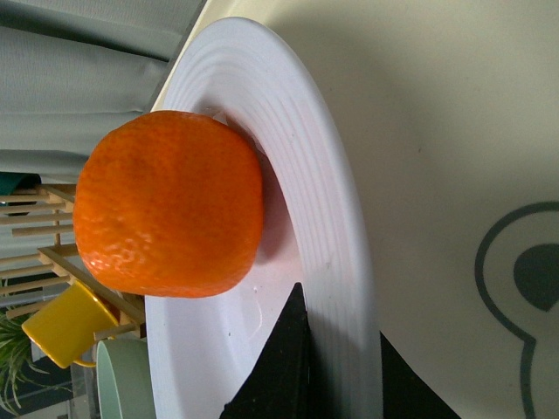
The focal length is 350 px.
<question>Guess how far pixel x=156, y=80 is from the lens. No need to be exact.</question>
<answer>around 30cm</answer>
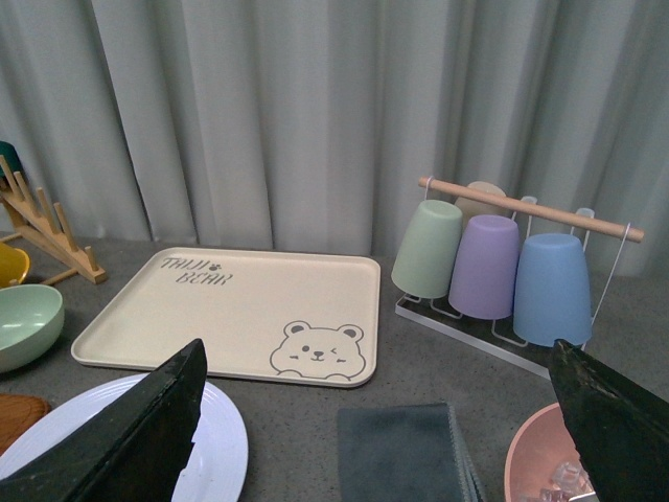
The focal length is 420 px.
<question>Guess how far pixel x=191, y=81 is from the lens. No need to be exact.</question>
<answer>around 61cm</answer>
